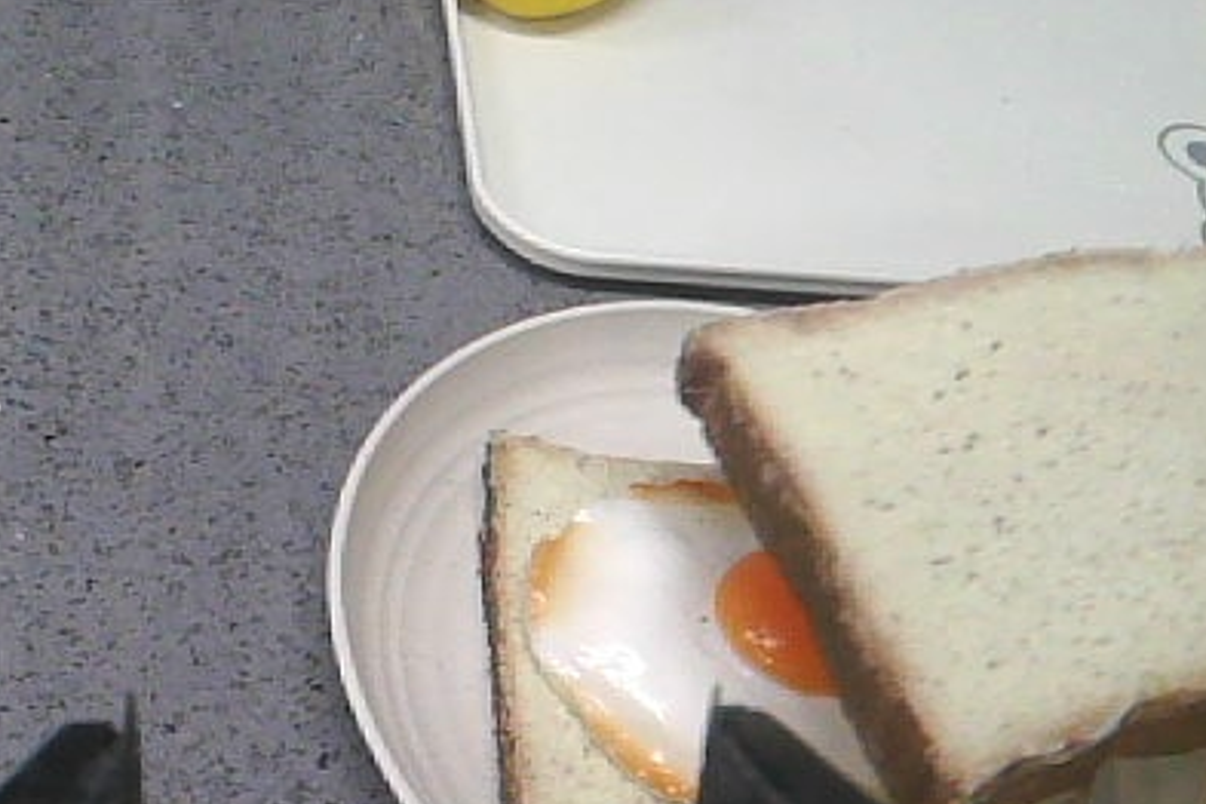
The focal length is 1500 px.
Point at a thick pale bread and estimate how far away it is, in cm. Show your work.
Pixel: (1066, 495)
Endpoints: (997, 272), (1173, 750)
Size in the image = sqrt((1173 - 997)^2 + (750 - 272)^2) = 509 px
True size: about 10.1 cm
Depth = focal length * true size / size in the image = 1500 * 10.1 / 509 = 29.8 cm
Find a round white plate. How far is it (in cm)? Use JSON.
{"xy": [581, 375], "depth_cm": 38.7}
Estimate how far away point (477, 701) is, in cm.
32.9
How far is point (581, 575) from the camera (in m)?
0.327
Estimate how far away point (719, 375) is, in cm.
30.3
